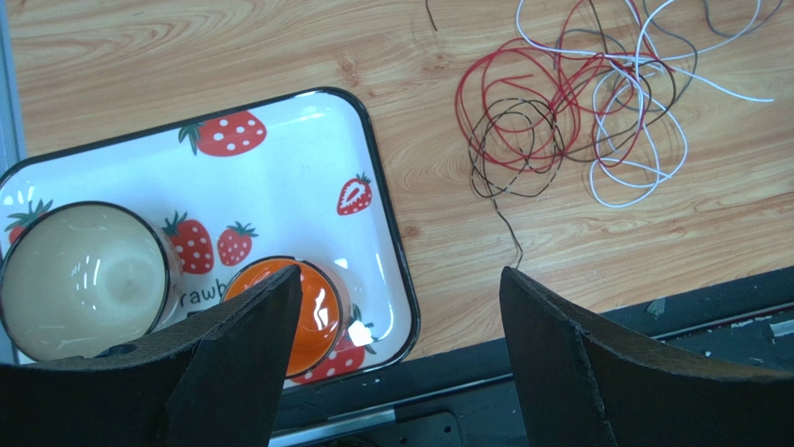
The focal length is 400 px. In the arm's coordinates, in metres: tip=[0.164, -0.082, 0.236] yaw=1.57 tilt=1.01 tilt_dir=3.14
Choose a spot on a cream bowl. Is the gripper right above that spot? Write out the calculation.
Cream bowl: pixel (84, 279)
Going straight down, the gripper lands at: (401, 280)
Error right in the picture ≈ -0.275 m
Error up in the picture ≈ -0.003 m
Picture right, in the arm's axes = (cos(yaw), sin(yaw)) = (cos(1.57), sin(1.57)) = (0.001, 1.000)
Picture up, in the arm's axes = (-sin(yaw), cos(yaw)) = (-1.000, 0.001)
Move = error right · picture right + error up · picture up = -0.275 · (0.001, 1.000) + (-0.003) · (-1.000, 0.001) = (0.003, -0.275) m
Target = tip + move = (0.164, -0.082) + (0.003, -0.275) = (0.167, -0.357) m
Distance to move = √(0.003² + (-0.275)²) = 0.275 m
Lined up (within 0.02 m)? 0.275 ≥ 0.02, so no
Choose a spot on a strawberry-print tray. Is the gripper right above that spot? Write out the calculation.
Strawberry-print tray: pixel (280, 167)
Going straight down, the gripper lands at: (401, 280)
Error right in the picture ≈ -0.117 m
Error up in the picture ≈ 0.105 m
Picture right, in the arm's axes = (cos(yaw), sin(yaw)) = (cos(1.57), sin(1.57)) = (0.001, 1.000)
Picture up, in the arm's axes = (-sin(yaw), cos(yaw)) = (-1.000, 0.001)
Move = error right · picture right + error up · picture up = -0.117 · (0.001, 1.000) + 0.105 · (-1.000, 0.001) = (-0.105, -0.117) m
Target = tip + move = (0.164, -0.082) + (-0.105, -0.117) = (0.059, -0.199) m
Distance to move = √((-0.105)² + (-0.117)²) = 0.157 m
Lined up (within 0.02 m)? 0.157 ≥ 0.02, so no
